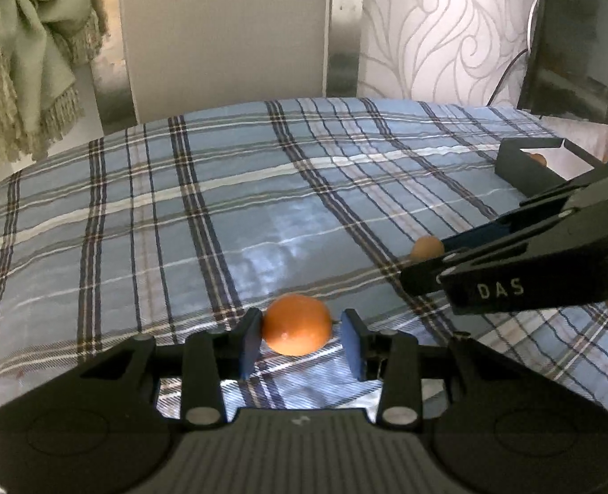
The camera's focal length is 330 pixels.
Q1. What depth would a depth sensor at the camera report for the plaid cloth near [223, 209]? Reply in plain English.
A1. The scene depth at the plaid cloth near [223, 209] is 0.255 meters.

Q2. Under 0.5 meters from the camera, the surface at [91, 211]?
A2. yes

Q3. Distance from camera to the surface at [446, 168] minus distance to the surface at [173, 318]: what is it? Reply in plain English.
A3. Along the optical axis, the surface at [446, 168] is offset behind the surface at [173, 318] by 0.148 meters.

